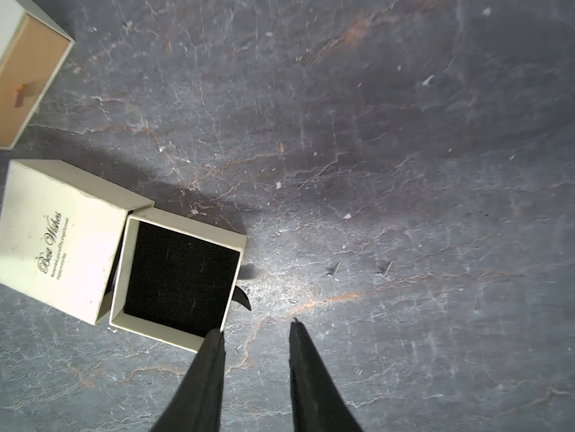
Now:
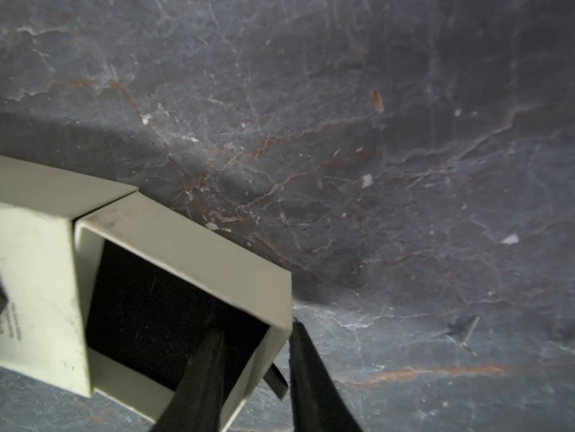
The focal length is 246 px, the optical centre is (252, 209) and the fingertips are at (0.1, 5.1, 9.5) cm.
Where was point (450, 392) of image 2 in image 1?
[334, 315]
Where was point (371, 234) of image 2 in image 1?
[282, 214]
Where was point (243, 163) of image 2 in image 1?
[215, 175]
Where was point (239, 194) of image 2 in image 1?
[212, 192]
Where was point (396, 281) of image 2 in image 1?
[297, 242]
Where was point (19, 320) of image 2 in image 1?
[64, 265]
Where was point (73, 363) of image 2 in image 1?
[92, 298]
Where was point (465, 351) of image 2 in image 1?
[338, 284]
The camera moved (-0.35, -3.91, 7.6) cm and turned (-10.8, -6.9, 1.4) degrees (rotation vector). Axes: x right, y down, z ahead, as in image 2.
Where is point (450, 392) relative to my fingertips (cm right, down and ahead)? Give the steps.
Same point in image 1: (334, 315)
Lens distortion: small
Without the rotation = (334, 315) rotated by (10.8, 6.9, -1.4) degrees = (364, 265)
Disparity in y = 265 - 392 = -127 px
Pixels from centre = 265 - 209 = 56 px
Depth = (focal length × move down - pixels from centre × move ahead) / disparity = (246 × (-3.91) - 56 × 7.6) / (-127) = (-961.86 - 425.6) / (-127) = -1387.46 / (-127) = 10.9 cm
Right of the camera ≈ 8.8 cm
Down from the camera ≈ 7.6 cm
Offset = (right, down, depth) - fingertips = (8.8, 7.6, 10.9) - (0.1, 5.1, 9.5) = (8.7, 2.5, 1.4) cm
Would the fingertips close on that exact spot? no
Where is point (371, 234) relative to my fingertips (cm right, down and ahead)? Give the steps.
Same point in image 1: (282, 214)
Lens distortion: small
Without the rotation = (282, 214) rotated by (10.8, 6.9, -1.4) degrees = (313, 166)
Disparity in y = 166 - 234 = -68 px
Pixels from centre = 166 - 209 = -43 px
Depth = (focal length × move down - pixels from centre × move ahead) / disparity = (246 × (-3.91) - (-43) × 7.6) / (-68) = (-961.86 - (-326.8)) / (-68) = -635.06 / (-68) = 9.3 cm
Right of the camera = (x - centre x) × depth / focal length = (371 - 252) × 9.3 / 246 = 4.5 cm
Down from the camera = (y - centre y) × depth / focal length = (234 - 209) × 9.3 / 246 = 0.9 cm
Offset = (right, down, depth) - fingertips = (4.5, 0.9, 9.3) - (0.1, 5.1, 9.5) = (4.4, -4.2, -0.2) cm
Would the fingertips close on that exact spot? no
